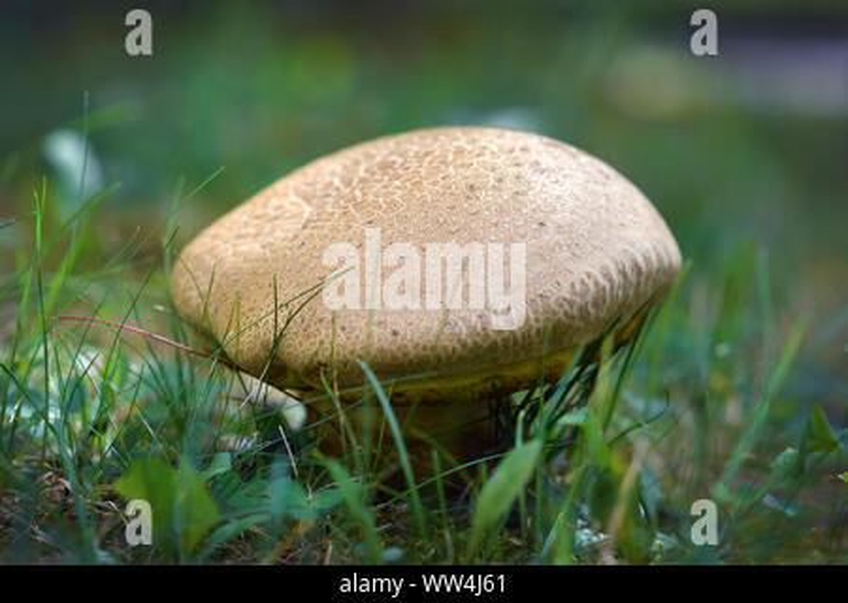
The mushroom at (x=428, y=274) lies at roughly 25 centimeters from the camera.
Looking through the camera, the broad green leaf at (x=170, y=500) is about 23 centimeters away.
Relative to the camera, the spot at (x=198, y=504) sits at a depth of 23 centimeters.
